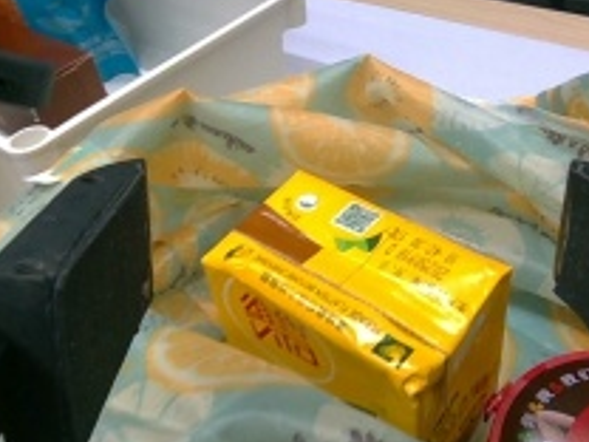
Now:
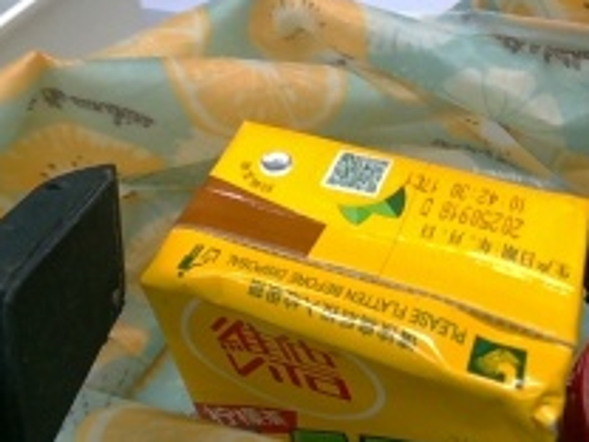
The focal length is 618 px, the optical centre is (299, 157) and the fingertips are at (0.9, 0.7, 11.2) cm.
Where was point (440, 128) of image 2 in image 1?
[501, 199]
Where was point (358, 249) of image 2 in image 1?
[335, 267]
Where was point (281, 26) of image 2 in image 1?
[370, 96]
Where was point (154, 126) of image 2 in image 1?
[254, 153]
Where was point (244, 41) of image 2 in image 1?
[342, 102]
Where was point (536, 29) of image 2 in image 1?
[573, 129]
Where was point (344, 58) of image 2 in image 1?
[419, 127]
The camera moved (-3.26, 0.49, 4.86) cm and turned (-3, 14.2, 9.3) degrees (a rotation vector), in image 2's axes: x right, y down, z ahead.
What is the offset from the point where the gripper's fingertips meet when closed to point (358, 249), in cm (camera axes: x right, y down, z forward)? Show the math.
Same point in image 1: (335, 267)
Lens distortion: small
Corrected for the turn = (335, 267) rotated by (3, -14.2, -9.3) degrees = (196, 240)
Shift in x = 196 - 358 = -162 px
Pixels from centre = 196 - 299 = -103 px
Depth = (focal length * move right - pixels from centre * move ahead) / shift = (618 * (-3.26) - (-103) * 4.86) / (-162) = (-2014.68 - (-500.58)) / (-162) = -1514.1 / (-162) = 9.3 cm
Right of the camera = (x - centre x) * depth / focal length = (358 - 299) * 9.3 / 618 = 0.9 cm
Down from the camera = (y - centre y) * depth / focal length = (249 - 157) * 9.3 / 618 = 1.4 cm
From the fingertips = (right, down, depth) - fingertips = (0.9, 1.4, 9.3) - (0.9, 0.7, 11.2) = (0.0, 0.7, -1.9) cm
Between the fingers? yes
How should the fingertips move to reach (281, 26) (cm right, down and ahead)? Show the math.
Same point in image 1: (370, 96)
Lens distortion: small
Corrected for the turn = (370, 96) rotated by (3, -14.2, -9.3) degrees = (203, 64)
Shift in x = 203 - 281 = -78 px
Pixels from centre = 203 - 299 = -96 px
Depth = (focal length * move right - pixels from centre * move ahead) / shift = (618 * (-3.26) - (-96) * 4.86) / (-78) = (-2014.68 - (-466.56)) / (-78) = -1548.12 / (-78) = 19.8 cm
Right of the camera = (x - centre x) * depth / focal length = (281 - 299) * 19.8 / 618 = -0.6 cm
Down from the camera = (y - centre y) * depth / focal length = (26 - 157) * 19.8 / 618 = -4.2 cm
From the fingertips = (right, down, depth) - fingertips = (-0.6, -4.2, 19.8) - (0.9, 0.7, 11.2) = (-1.5, -4.9, 8.6) cm
Between the fingers? no
